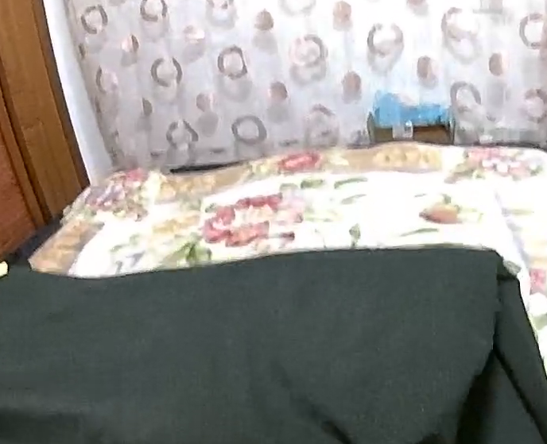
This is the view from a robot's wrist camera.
### Please determine how far apart point (300, 319) and point (508, 133) are. Measure in centimetres.
182.9 cm

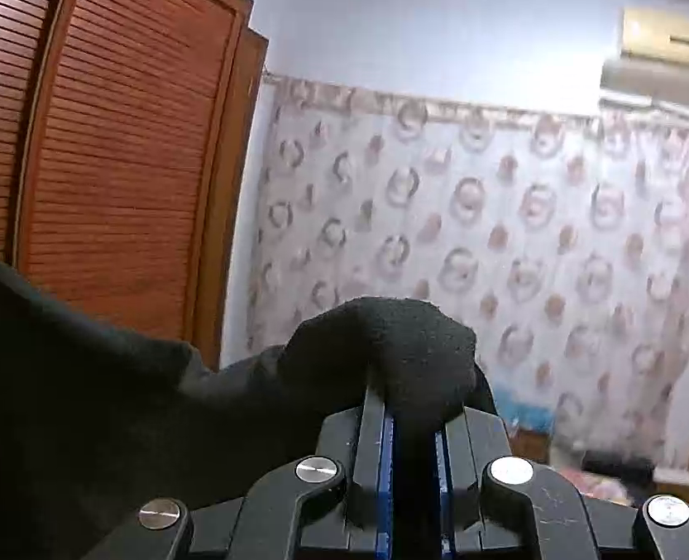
### Please determine how far apart point (9, 225) and point (600, 53) are. Measure in centimetres.
226.1 cm

